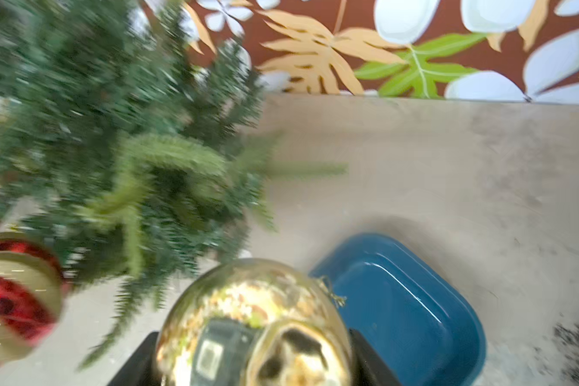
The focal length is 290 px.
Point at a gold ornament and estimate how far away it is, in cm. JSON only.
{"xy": [253, 363], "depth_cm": 6.4}
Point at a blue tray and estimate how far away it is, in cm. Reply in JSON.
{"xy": [409, 312], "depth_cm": 35.6}
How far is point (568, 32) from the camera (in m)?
0.378
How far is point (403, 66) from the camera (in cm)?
48.7
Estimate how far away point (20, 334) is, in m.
0.164
